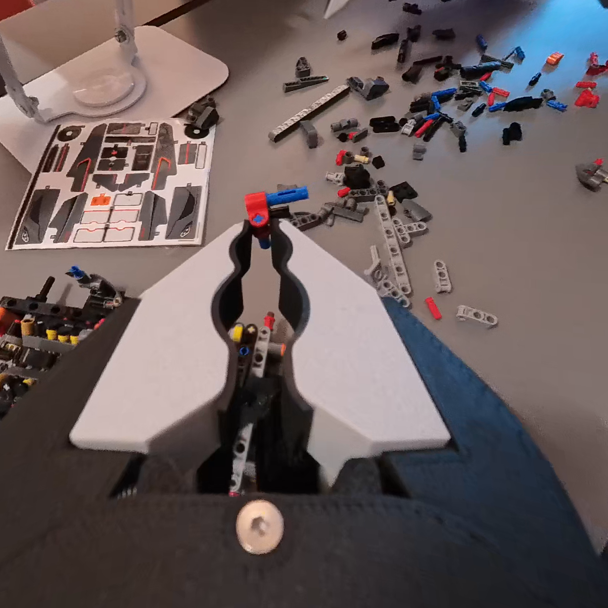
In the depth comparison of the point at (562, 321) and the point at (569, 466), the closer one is the point at (569, 466).
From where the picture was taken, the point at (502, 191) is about 31.7 centimetres away.
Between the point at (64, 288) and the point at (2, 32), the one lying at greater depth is the point at (2, 32).
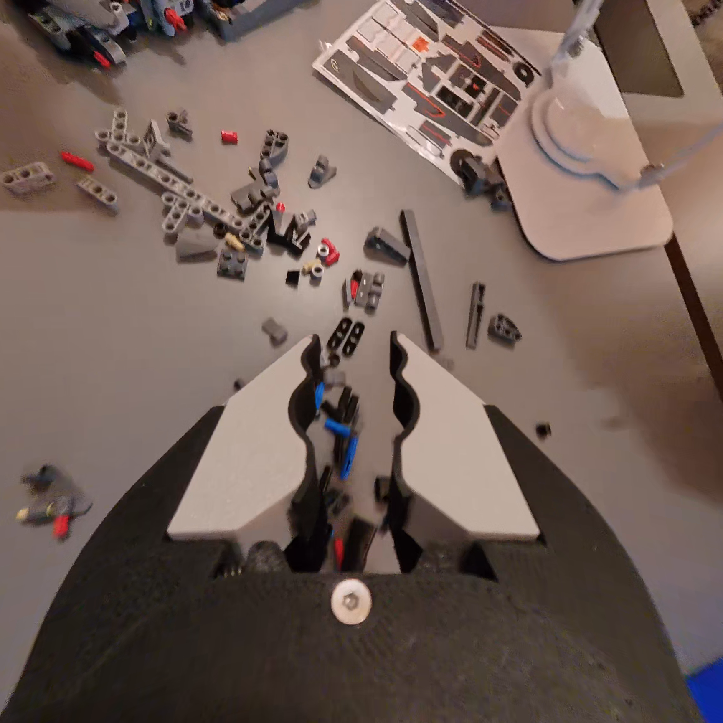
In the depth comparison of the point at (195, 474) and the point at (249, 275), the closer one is the point at (195, 474).
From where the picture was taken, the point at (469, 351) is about 23.8 centimetres away.
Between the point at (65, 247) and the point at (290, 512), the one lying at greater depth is the point at (65, 247).
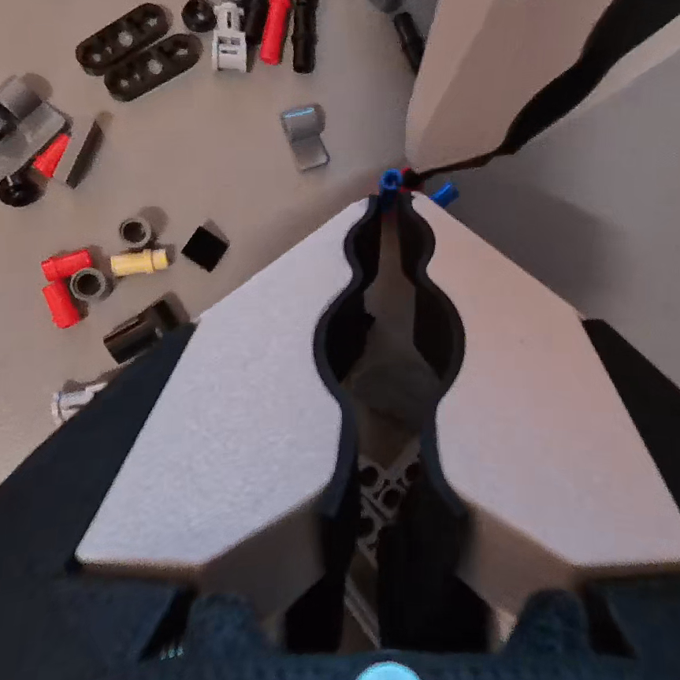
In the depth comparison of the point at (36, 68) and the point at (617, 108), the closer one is the point at (36, 68).
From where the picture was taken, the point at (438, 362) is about 10.5 centimetres away.
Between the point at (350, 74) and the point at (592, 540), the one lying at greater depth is the point at (350, 74).
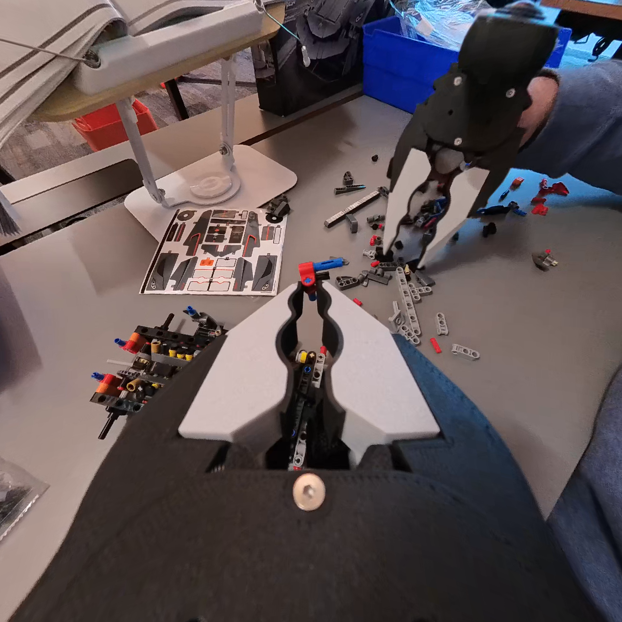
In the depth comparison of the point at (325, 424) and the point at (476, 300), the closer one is the point at (325, 424).
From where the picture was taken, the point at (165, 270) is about 31.5 centimetres away.
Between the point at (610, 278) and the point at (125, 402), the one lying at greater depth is the point at (610, 278).
